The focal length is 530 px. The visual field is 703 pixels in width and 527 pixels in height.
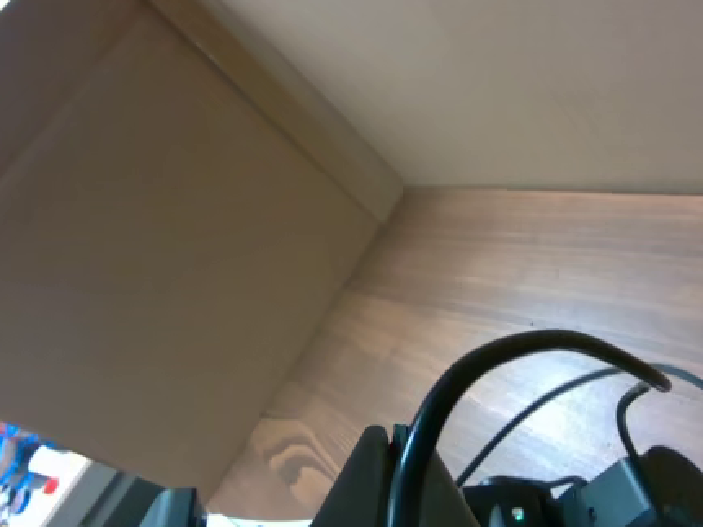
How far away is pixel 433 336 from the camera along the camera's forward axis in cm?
88.0

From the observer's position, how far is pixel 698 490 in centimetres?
32.5

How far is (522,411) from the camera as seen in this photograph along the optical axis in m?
0.676

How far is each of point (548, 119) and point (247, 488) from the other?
83.0cm

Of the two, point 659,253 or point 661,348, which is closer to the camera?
point 661,348

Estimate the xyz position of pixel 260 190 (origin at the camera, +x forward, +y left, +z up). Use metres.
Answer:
(1.048, 0.174, 0.143)

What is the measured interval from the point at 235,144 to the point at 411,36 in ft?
1.357

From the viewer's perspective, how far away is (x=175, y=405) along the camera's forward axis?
1.018m

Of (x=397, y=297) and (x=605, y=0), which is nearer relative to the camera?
(x=605, y=0)

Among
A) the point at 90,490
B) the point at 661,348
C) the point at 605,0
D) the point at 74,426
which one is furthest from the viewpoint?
the point at 90,490

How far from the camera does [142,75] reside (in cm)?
91.4

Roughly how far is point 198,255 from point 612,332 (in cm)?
71.6

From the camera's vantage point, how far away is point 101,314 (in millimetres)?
934

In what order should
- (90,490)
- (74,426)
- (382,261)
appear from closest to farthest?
(74,426) < (382,261) < (90,490)

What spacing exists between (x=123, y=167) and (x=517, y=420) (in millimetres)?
743

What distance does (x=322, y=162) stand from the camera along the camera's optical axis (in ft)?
3.614

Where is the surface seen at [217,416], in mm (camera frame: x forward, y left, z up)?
(1062, 257, -299)

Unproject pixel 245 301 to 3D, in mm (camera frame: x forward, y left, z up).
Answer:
(1061, 204, -73)

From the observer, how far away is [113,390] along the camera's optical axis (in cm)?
96.0

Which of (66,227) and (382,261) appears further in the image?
(382,261)

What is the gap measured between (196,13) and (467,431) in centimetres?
82.7

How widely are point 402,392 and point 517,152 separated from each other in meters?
0.436

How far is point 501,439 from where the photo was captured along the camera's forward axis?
2.228 feet
